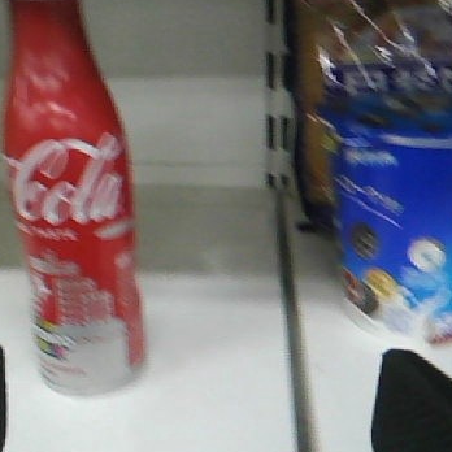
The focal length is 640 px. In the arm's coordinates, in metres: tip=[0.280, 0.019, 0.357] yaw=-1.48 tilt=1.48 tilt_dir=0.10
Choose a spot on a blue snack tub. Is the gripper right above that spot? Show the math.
Blue snack tub: at (417, 229)
Where the gripper would land: below the image
Gap right in the image ≈ 0.100 m
Gap up in the image ≈ 0.172 m
Image right, in the arm's axes = (cos(yaw), sin(yaw)) = (cos(-1.48), sin(-1.48)) = (0.091, -0.996)
Image up, in the arm's axes = (-sin(yaw), cos(yaw)) = (0.996, 0.091)
Move = gap right · image right + gap up · image up = 0.100 · (0.091, -0.996) + 0.172 · (0.996, 0.091) = (0.180, -0.084) m
New position = tip + move = (0.280, 0.019) + (0.180, -0.084) = (0.460, -0.065) m
Length of the move = √(0.180² + (-0.084)²) = 0.199 m
Lined up (within 0.02 m)? 0.199 ≥ 0.02, so no
